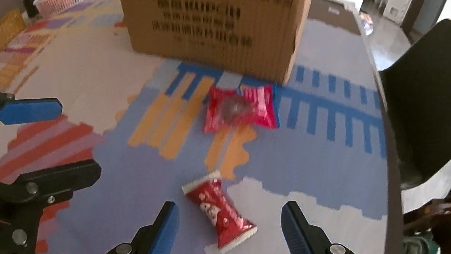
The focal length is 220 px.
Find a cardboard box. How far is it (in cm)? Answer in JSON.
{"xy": [230, 5], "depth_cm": 19.2}
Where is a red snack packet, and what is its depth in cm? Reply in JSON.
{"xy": [234, 229], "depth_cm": 16.1}
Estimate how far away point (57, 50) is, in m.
0.326
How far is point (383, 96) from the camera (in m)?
0.266
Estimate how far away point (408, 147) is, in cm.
50.1
